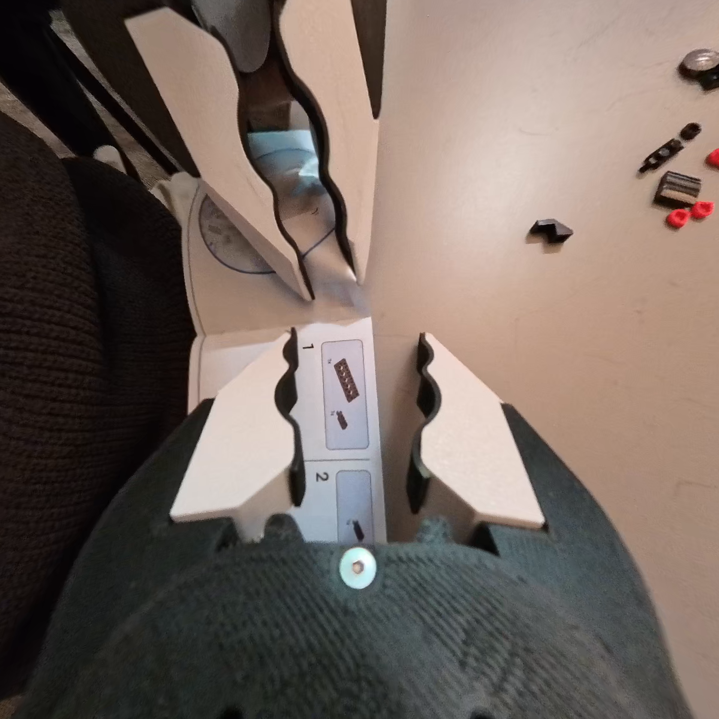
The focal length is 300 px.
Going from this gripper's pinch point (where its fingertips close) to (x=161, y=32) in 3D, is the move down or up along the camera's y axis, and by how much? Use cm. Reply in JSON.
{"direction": "up", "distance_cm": 8.3}

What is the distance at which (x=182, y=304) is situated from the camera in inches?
7.82

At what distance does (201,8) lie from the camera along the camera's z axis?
108mm

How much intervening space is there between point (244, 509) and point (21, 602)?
16.7 centimetres

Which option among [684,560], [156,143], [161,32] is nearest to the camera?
[161,32]

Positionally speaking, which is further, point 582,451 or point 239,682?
point 582,451

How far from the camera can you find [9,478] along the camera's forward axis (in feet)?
0.406

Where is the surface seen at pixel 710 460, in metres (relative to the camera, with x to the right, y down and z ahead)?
(0.158, 0.046, 0.135)

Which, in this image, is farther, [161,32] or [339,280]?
[339,280]

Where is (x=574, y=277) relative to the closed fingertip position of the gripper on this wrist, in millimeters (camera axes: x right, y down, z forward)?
(111, -28, 3)

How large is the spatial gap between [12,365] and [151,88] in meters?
0.119

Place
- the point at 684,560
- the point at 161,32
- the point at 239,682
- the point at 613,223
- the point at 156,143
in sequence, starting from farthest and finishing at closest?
the point at 156,143, the point at 613,223, the point at 684,560, the point at 161,32, the point at 239,682

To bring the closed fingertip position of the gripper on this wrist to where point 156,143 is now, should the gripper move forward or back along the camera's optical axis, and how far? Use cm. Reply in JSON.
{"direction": "forward", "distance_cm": 81.9}

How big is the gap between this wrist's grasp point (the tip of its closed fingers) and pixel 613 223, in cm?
14.5

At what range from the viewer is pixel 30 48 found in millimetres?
228

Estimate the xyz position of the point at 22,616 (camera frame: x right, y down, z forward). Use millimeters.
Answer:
(-154, 118, 138)

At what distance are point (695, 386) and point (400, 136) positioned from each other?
201 mm

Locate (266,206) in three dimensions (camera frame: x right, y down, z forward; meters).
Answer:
(-0.036, -0.059, 0.117)

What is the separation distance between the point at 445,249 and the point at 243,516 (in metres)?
0.156

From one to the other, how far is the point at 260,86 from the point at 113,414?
6.69 inches

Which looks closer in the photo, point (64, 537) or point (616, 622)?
point (616, 622)

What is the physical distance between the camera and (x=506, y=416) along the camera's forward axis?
8.5 cm

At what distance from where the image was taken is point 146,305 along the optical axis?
18.9 cm

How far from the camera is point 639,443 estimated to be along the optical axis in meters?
0.140

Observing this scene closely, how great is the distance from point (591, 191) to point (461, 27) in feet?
0.437

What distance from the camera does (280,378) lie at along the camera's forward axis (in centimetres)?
9.9

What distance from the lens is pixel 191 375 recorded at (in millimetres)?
168
